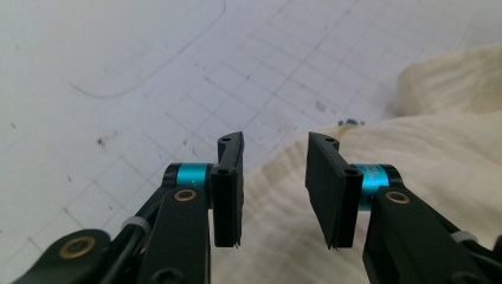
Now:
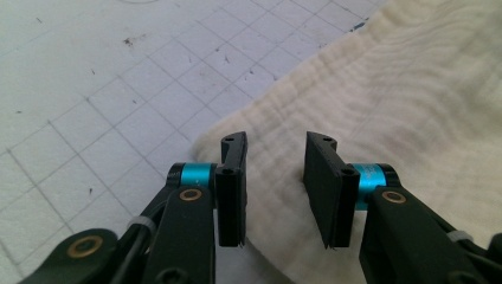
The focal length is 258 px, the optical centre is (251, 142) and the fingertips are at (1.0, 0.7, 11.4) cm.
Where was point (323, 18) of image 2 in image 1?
[282, 97]
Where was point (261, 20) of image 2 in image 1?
[224, 106]
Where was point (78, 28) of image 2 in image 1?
[52, 131]
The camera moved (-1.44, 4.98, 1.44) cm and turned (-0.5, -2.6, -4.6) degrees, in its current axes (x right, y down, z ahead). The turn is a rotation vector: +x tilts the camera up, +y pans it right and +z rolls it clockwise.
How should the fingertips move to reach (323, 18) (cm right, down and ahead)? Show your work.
Same point in image 1: (282, 97)
Lens distortion: small
With the camera's turn undone = (282, 97) rotated by (0.5, 2.6, 4.6) degrees = (298, 97)
Shift in y = 97 - 18 = 79 px
Pixels from centre = 97 - 142 = -45 px
Depth = (focal length * move down - pixels from centre * move ahead) / shift = (258 * 4.98 - (-45) * 1.44) / 79 = (1284.84 - (-64.8)) / 79 = 1349.64 / 79 = 17.1 cm
Right of the camera = (x - centre x) * depth / focal length = (323 - 251) * 17.1 / 258 = 4.8 cm
Down from the camera = (y - centre y) * depth / focal length = (18 - 142) * 17.1 / 258 = -8.2 cm
Offset = (right, down, depth) - fingertips = (4.8, -8.2, 17.1) - (1.0, 0.7, 11.4) = (3.8, -8.9, 5.7) cm
Would closing now pinch that exact spot? no
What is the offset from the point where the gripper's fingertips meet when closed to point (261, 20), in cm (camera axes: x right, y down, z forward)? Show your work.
Same point in image 1: (224, 106)
Lens distortion: small
With the camera's turn undone = (224, 106) rotated by (0.5, 2.6, 4.6) degrees = (239, 102)
Shift in y = 102 - 20 = 82 px
Pixels from centre = 102 - 142 = -40 px
Depth = (focal length * move down - pixels from centre * move ahead) / shift = (258 * 4.98 - (-40) * 1.44) / 82 = (1284.84 - (-57.6)) / 82 = 1342.44 / 82 = 16.4 cm
Right of the camera = (x - centre x) * depth / focal length = (261 - 251) * 16.4 / 258 = 0.6 cm
Down from the camera = (y - centre y) * depth / focal length = (20 - 142) * 16.4 / 258 = -7.8 cm
Offset = (right, down, depth) - fingertips = (0.6, -7.8, 16.4) - (1.0, 0.7, 11.4) = (-0.4, -8.5, 5.0) cm
Would closing now pinch that exact spot? no
